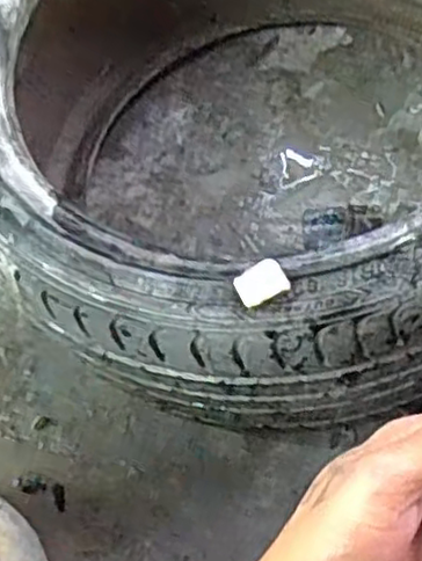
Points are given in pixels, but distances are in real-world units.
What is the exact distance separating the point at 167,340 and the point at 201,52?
544 millimetres

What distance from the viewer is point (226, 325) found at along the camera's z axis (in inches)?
22.52

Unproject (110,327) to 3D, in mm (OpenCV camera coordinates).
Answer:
(-74, 37, 606)

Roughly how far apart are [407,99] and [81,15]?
0.379 metres

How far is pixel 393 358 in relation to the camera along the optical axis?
594 mm

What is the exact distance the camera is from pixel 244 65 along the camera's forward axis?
101.4cm

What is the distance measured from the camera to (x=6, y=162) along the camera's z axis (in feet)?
2.236

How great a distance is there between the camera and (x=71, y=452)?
807 millimetres

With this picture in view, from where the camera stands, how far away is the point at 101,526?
756 millimetres

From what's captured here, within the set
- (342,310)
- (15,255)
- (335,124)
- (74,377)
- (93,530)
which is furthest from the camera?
(335,124)

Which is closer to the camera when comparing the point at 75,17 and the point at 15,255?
the point at 15,255

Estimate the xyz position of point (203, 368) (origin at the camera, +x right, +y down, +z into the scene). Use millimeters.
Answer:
(-5, 67, 605)

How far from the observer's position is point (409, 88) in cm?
94.7

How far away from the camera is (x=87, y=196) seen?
0.935 m

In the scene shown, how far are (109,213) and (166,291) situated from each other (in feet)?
1.191

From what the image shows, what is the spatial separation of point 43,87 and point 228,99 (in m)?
0.213

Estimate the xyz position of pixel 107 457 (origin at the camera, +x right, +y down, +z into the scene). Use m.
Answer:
(-0.103, 0.177, 0.793)

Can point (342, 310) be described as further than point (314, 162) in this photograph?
No

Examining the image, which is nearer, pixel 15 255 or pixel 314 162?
pixel 15 255

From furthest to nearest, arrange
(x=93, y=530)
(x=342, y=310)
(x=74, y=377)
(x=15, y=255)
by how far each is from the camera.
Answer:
1. (x=74, y=377)
2. (x=93, y=530)
3. (x=15, y=255)
4. (x=342, y=310)

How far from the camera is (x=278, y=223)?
0.881 meters

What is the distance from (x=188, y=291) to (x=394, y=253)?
0.151 meters

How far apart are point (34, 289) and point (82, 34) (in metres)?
0.428
